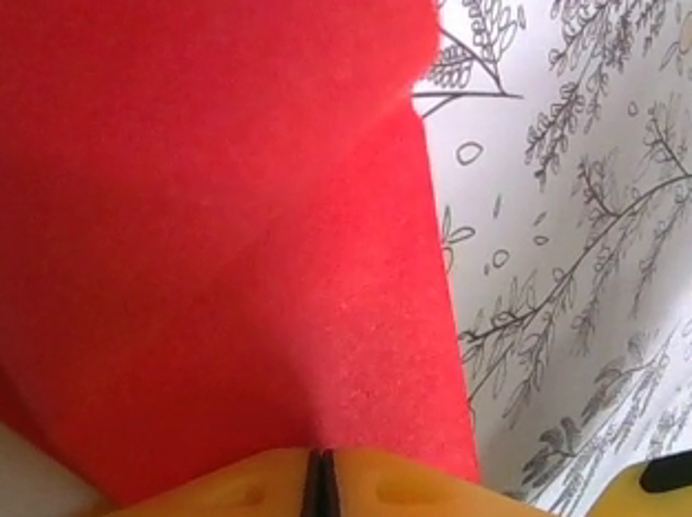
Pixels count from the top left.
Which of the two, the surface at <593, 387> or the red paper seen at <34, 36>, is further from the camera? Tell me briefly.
The more distant is the surface at <593, 387>.
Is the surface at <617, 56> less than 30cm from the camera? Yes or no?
Yes.
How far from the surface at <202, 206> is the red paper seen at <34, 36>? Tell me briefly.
Straight line: 2.1cm.
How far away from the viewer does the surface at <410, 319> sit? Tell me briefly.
The camera is 10.3cm from the surface at <410, 319>.
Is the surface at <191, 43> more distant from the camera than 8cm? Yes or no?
No.
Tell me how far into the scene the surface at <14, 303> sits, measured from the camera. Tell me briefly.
Its depth is about 6.3cm.
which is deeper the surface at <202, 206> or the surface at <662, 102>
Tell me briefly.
The surface at <662, 102> is further away.
